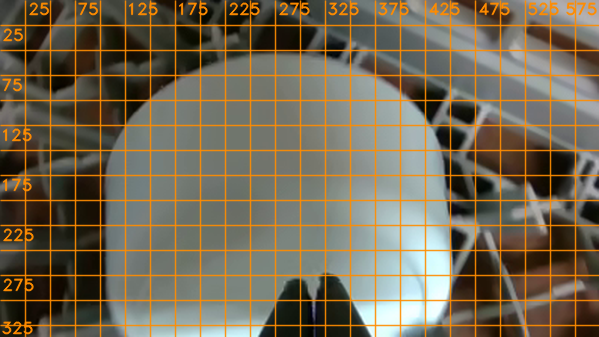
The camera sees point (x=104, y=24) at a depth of 25 cm.
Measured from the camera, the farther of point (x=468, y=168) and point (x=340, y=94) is point (x=468, y=168).
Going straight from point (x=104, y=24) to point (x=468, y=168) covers 19 cm.
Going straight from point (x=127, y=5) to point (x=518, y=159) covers 18 cm.
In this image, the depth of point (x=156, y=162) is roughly 13 cm.
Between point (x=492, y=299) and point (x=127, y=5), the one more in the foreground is point (x=127, y=5).
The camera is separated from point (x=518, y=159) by 22 cm.
